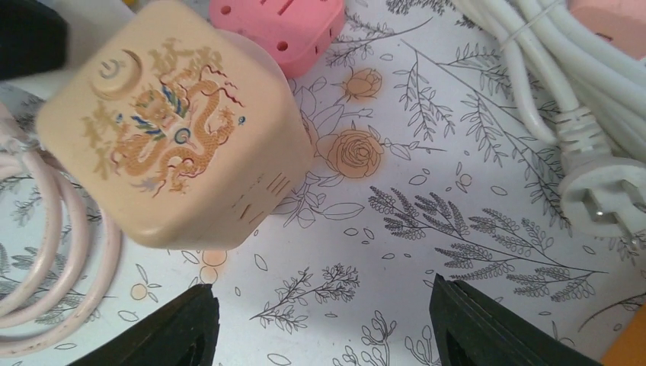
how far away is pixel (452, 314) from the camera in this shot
3.5 inches.

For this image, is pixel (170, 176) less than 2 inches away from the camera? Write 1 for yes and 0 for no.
0

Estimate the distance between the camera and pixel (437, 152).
6.6 inches.

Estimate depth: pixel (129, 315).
6.4 inches.

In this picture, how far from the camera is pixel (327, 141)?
6.8 inches.

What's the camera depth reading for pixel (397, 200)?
6.4 inches.

